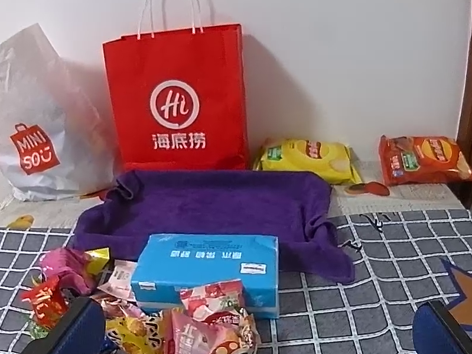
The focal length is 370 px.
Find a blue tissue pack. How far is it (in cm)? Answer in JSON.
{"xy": [171, 263], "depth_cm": 37.9}
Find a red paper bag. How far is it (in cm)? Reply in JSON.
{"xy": [175, 84], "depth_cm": 55.5}
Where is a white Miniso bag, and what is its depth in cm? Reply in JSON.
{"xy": [44, 132], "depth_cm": 54.4}
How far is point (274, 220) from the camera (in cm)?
53.5
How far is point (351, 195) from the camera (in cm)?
60.7
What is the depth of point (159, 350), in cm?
31.6
